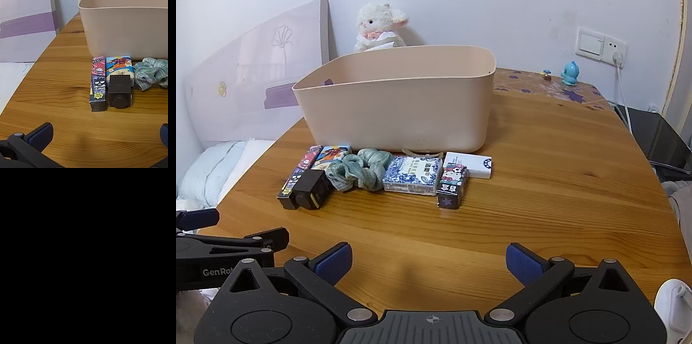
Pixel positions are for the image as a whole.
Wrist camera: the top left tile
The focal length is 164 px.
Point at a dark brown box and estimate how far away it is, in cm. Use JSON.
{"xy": [119, 93], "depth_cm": 23.1}
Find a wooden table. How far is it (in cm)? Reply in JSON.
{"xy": [150, 117], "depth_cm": 23.2}
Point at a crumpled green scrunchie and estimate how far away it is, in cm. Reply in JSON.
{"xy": [153, 74], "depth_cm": 23.3}
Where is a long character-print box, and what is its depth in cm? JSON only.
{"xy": [98, 82], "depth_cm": 26.0}
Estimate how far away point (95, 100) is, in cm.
23.5
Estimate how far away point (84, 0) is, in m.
0.34
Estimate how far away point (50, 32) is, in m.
0.73
